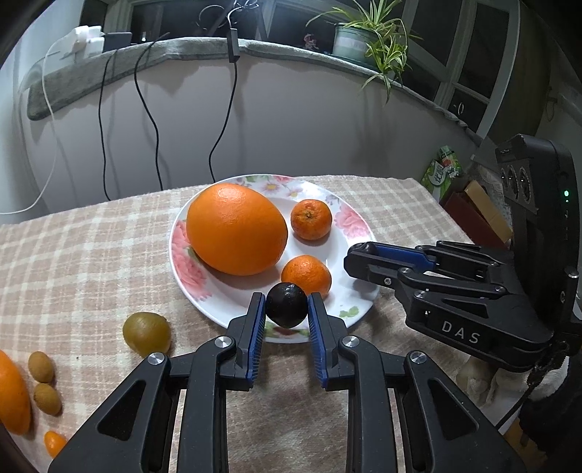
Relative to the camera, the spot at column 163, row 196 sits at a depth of 23.3 cm.
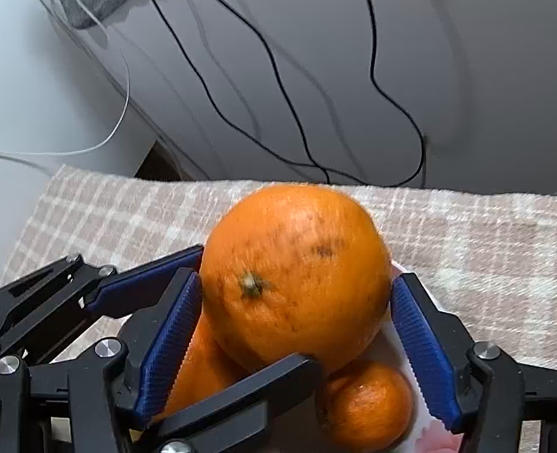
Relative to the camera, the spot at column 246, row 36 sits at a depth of 35.0 cm.
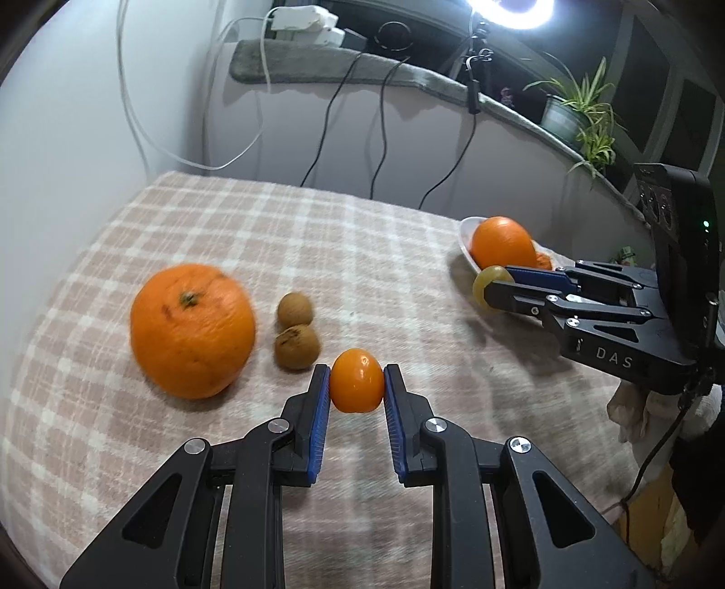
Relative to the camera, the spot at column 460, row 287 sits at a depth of 25.7 cm.
